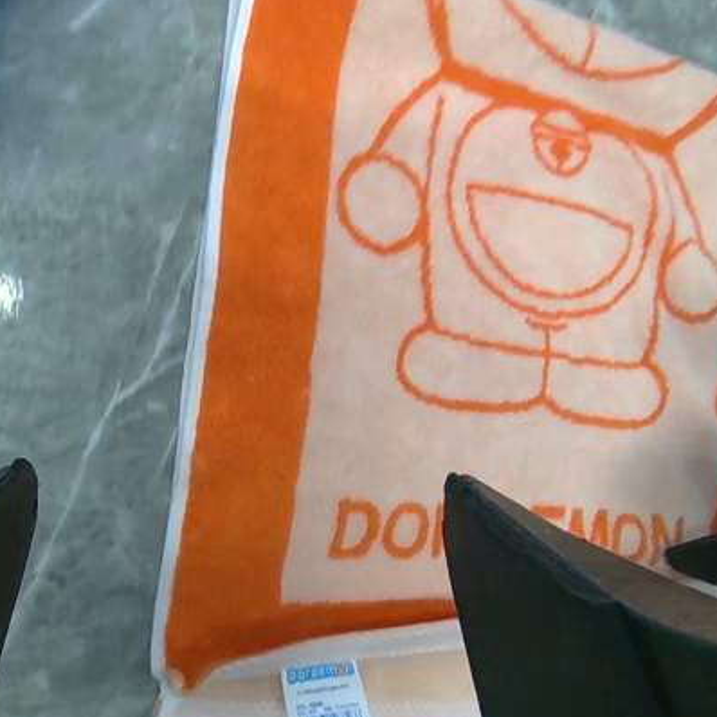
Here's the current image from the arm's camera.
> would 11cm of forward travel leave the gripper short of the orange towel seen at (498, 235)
Yes.
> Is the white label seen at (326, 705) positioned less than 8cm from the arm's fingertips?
No.
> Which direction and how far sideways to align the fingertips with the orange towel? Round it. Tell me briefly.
Something like 12cm to the right.
